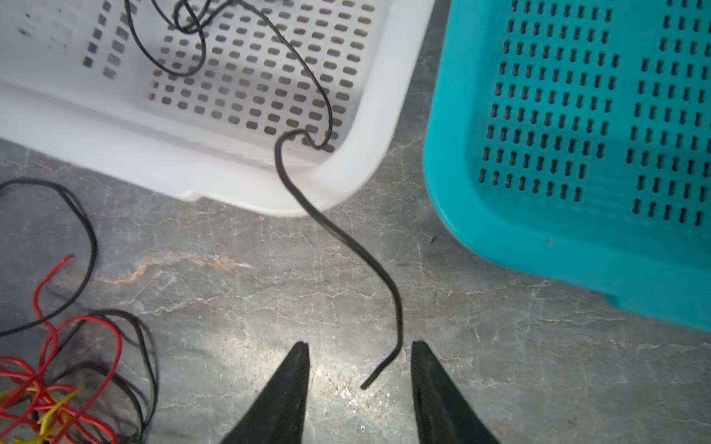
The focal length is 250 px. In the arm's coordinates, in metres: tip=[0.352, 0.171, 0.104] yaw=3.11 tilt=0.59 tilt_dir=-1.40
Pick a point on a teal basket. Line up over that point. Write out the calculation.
Teal basket: pixel (539, 246)
Where the gripper would land: (373, 300)
Offset right in the image: about 0.058 m
Offset up in the image: about 0.039 m
Image right, in the arm's axes = (cos(yaw), sin(yaw)) = (cos(3.11), sin(3.11)) = (-1.000, 0.032)
Image up, in the arm's axes = (-sin(yaw), cos(yaw)) = (-0.032, -1.000)
Move = offset right * image right + offset up * image up = 0.058 * (-1.000, 0.032) + 0.039 * (-0.032, -1.000) = (-0.059, -0.037) m
Goal = tip + move = (0.352, 0.171) + (-0.059, -0.037) = (0.293, 0.134) m
Length of the move = sqrt((-0.059)^2 + (-0.037)^2) = 0.070 m
Lined up to begin with (within 0.02 m)? 0.070 >= 0.02, so no
